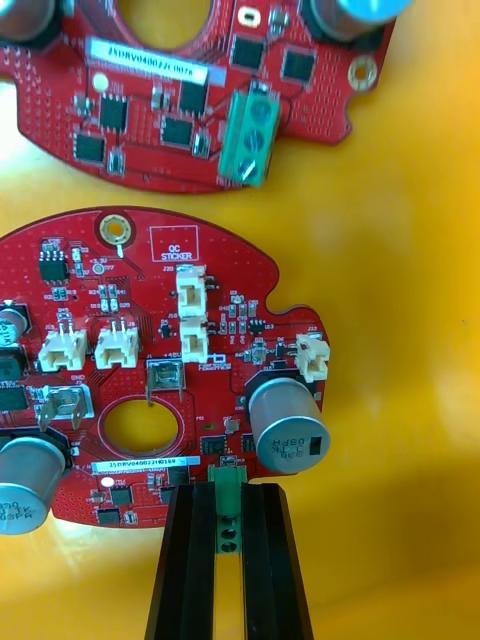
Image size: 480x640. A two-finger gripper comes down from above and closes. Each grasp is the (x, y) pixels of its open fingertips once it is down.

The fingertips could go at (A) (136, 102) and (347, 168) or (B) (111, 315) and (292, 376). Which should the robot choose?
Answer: A

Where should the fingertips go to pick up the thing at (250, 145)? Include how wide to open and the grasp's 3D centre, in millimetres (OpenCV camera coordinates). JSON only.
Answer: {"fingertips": [[170, 133], [318, 150]], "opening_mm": 31, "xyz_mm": [3, -35, 81]}

